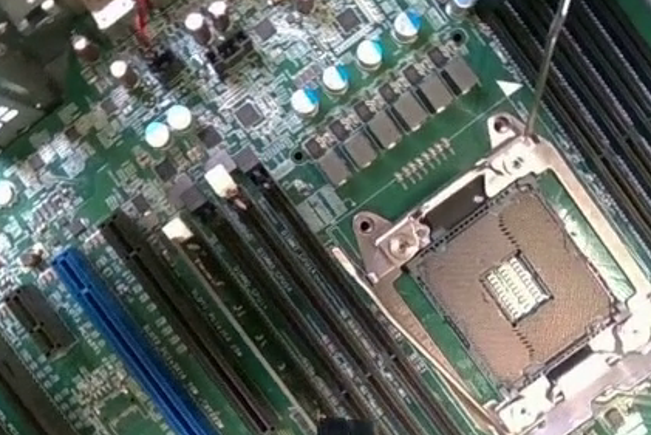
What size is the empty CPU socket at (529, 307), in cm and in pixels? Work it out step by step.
Physical size ~ 5.7 cm
Endpoints: (466, 220), (565, 356)
Size in the image = sqrt((565 - 466)**2 + (356 - 220)**2) = 168 px
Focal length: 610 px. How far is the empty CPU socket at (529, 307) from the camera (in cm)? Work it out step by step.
Depth = focal length * physical size / size in the image = 610 * 5.7 / 168 = 20.7 cm
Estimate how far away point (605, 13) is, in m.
0.198
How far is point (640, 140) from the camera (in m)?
0.203
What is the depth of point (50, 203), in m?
0.210
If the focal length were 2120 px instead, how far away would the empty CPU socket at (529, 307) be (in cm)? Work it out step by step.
Depth = focal length * physical size / size in the image = 2120 * 5.7 / 168 = 71.9 cm
